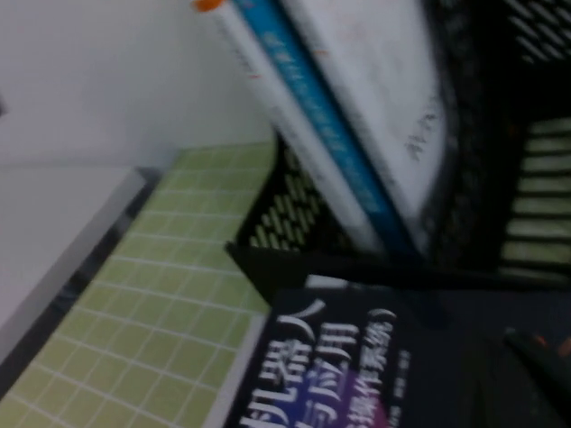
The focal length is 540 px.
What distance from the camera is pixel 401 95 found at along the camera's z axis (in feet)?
1.193

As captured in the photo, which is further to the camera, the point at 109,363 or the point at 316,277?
the point at 109,363

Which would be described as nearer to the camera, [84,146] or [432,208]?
[432,208]

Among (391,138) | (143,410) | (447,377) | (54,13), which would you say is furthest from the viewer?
(54,13)

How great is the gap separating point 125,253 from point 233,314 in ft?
0.797

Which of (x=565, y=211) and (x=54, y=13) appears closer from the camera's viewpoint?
(x=565, y=211)

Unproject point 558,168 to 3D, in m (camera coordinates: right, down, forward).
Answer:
(0.232, -0.039, 0.472)

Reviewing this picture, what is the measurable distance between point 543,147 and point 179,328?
0.403 meters

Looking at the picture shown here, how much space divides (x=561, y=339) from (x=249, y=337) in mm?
326

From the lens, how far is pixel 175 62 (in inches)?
28.40

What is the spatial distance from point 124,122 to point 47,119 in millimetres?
173

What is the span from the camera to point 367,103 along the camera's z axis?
1.092ft

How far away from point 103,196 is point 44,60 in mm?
224

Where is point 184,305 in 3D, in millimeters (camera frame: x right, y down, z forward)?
(-113, 104, 609)

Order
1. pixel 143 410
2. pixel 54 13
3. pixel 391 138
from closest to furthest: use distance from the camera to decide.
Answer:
pixel 391 138 < pixel 143 410 < pixel 54 13

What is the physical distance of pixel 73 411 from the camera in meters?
0.570

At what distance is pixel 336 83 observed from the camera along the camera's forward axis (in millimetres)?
318

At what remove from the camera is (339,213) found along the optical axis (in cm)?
39.9

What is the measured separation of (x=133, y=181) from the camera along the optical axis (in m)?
0.923

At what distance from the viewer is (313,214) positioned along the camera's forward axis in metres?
0.546

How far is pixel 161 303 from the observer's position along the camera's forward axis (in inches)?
24.85

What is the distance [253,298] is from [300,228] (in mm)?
97

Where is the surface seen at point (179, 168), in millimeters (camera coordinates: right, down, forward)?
(-164, -71, 838)
